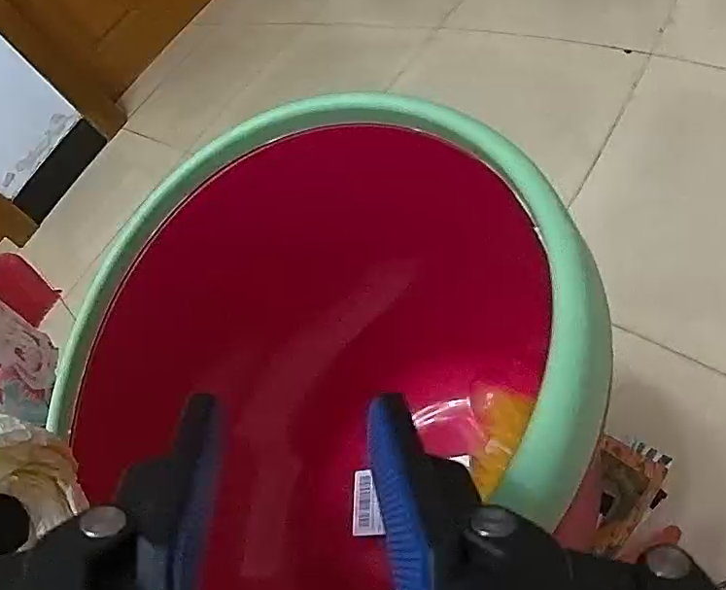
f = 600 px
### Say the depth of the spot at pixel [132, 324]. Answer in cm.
29.2

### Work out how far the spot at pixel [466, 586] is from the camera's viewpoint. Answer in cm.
7.8

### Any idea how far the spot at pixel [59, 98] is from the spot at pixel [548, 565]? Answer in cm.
191.6

